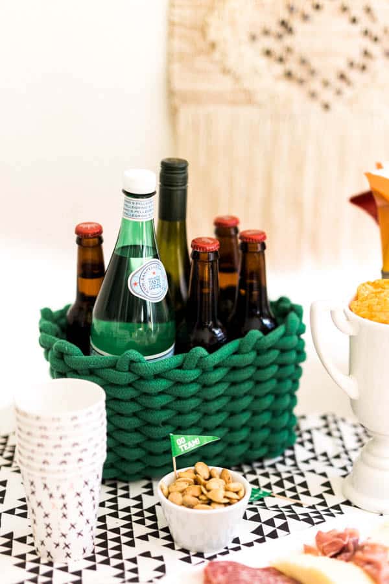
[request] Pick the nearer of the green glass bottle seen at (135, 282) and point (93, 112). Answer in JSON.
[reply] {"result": "green glass bottle seen at (135, 282)"}
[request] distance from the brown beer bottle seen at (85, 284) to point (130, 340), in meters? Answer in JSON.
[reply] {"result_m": 0.094}
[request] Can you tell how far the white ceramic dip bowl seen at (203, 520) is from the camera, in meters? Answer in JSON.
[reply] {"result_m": 1.029}
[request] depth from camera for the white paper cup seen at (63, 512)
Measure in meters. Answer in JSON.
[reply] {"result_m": 1.016}
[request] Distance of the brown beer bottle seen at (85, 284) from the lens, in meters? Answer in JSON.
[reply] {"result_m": 1.173}
